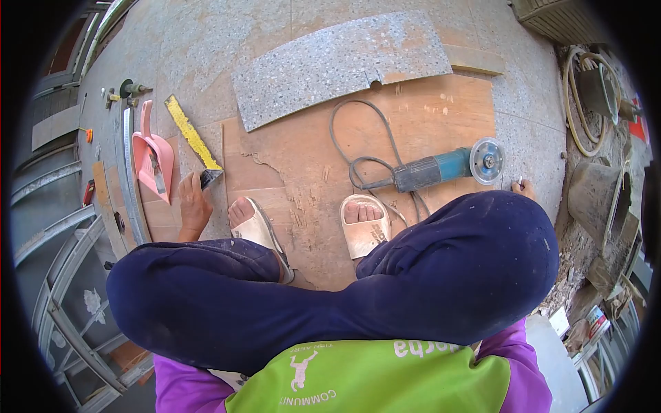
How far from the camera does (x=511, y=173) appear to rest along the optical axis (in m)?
0.442

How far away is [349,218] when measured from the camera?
49.6cm

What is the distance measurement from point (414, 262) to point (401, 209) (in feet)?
1.027

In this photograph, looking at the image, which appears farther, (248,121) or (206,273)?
(248,121)

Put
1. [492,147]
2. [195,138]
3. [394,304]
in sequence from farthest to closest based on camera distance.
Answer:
[195,138] > [492,147] > [394,304]

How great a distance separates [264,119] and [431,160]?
0.388 m

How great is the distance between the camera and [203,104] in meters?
0.445

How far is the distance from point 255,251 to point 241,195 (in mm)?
173

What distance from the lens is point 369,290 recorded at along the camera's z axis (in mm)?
302

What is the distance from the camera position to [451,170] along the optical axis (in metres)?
0.398

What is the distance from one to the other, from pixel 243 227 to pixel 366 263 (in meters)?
0.328

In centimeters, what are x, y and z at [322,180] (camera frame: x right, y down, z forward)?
(-3.3, -8.0, 49.8)

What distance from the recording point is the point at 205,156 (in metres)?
0.461

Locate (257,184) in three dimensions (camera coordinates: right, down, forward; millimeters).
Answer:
(-205, -79, 523)

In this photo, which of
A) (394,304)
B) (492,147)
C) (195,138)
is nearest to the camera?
(394,304)

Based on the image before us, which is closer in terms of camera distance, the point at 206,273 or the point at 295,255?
the point at 206,273

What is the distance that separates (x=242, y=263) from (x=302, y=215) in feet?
0.702

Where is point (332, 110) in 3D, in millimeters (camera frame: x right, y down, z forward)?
(-9, -232, 431)

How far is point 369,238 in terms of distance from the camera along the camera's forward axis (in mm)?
485

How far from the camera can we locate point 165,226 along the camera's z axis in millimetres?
591

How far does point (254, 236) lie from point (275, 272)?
0.105 metres

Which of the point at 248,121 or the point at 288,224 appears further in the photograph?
the point at 288,224

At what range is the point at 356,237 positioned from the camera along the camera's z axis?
48.4cm
